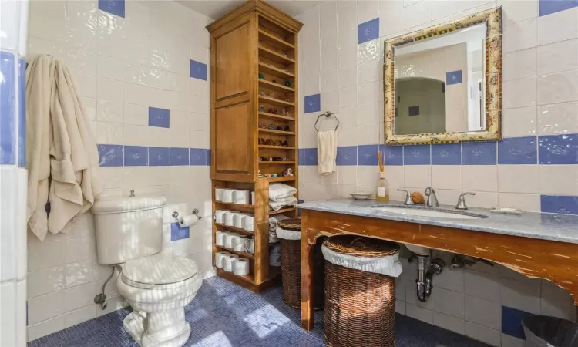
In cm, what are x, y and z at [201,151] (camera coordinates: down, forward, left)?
(-18, 242, 74)

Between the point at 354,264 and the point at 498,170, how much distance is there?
2.98 ft

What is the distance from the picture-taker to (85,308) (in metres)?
1.80

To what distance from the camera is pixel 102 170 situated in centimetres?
185

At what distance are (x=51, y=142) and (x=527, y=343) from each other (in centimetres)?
251

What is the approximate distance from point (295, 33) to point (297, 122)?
0.75 metres

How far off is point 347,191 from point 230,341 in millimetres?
1211

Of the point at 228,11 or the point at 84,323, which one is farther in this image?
the point at 228,11

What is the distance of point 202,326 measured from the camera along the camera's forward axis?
173 cm

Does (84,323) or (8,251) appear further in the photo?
(84,323)

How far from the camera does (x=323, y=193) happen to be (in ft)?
7.41

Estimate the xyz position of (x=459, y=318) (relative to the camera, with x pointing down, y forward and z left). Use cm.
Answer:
(83, 164, -97)

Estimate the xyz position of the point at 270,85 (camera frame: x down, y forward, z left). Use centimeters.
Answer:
(-70, 228, 14)

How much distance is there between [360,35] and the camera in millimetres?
2021

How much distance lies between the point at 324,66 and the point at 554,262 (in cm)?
182

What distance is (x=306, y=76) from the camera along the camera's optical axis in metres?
2.37

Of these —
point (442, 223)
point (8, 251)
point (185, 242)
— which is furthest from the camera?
point (185, 242)

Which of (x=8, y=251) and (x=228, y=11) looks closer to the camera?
(x=8, y=251)

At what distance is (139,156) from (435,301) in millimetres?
2150

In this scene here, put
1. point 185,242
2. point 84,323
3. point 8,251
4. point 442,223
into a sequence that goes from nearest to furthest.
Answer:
point 8,251, point 442,223, point 84,323, point 185,242

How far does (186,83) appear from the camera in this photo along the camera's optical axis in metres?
2.30

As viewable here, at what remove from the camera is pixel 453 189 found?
1.64 meters

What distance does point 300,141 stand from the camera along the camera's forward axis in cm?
242
